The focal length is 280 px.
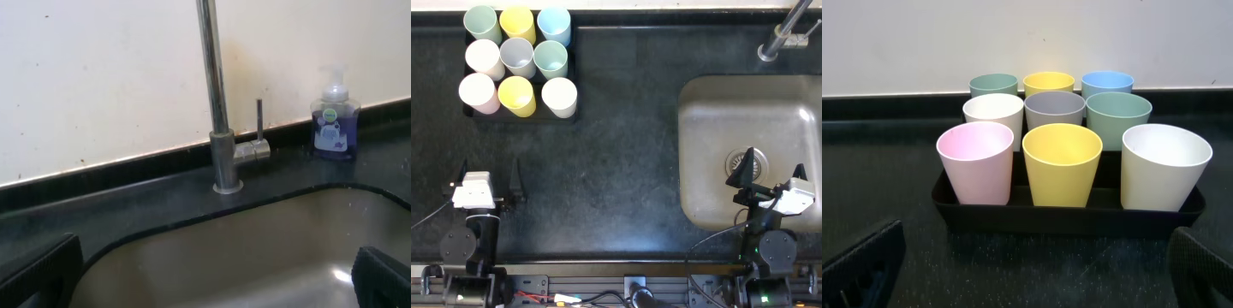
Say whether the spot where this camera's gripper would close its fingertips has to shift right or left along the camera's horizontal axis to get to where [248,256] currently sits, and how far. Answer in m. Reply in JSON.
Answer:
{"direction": "right", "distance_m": 0.060}

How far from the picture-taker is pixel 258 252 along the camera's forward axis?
0.425 m

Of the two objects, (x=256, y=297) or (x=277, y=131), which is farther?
(x=277, y=131)

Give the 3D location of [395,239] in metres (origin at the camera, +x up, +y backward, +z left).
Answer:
(-0.117, -0.370, -0.261)

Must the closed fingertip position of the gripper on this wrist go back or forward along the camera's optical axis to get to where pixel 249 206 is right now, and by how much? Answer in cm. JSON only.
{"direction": "forward", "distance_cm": 30.9}

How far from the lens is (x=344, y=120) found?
46.7cm

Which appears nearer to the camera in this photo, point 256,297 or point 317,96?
point 256,297

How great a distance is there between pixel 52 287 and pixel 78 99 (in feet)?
1.362

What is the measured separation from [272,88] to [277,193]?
21.0cm

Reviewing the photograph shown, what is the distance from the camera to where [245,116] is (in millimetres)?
524

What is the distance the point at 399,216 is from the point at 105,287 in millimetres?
398

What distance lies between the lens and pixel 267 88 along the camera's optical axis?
517 millimetres

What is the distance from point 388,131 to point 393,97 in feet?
0.297

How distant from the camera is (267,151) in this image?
1.434 feet

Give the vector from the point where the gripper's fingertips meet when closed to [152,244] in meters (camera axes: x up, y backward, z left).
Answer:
(-0.089, -0.290, 0.076)

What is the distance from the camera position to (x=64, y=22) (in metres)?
0.411

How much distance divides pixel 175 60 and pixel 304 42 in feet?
0.785

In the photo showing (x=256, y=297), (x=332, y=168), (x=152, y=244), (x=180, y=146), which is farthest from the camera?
(x=180, y=146)

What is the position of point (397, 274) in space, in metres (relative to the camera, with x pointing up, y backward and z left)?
(-0.033, -0.075, -0.053)

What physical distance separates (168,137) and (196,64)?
0.133m

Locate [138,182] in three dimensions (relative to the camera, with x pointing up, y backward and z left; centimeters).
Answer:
(-5.1, -50.2, 11.9)

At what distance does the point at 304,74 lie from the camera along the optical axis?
526 millimetres

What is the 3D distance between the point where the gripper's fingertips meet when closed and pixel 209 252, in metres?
0.329

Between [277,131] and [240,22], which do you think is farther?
[277,131]

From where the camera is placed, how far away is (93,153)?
0.482 metres

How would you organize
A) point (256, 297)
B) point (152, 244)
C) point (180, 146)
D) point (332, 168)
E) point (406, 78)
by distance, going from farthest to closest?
point (406, 78) > point (180, 146) > point (332, 168) > point (256, 297) > point (152, 244)

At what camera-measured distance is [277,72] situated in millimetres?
511
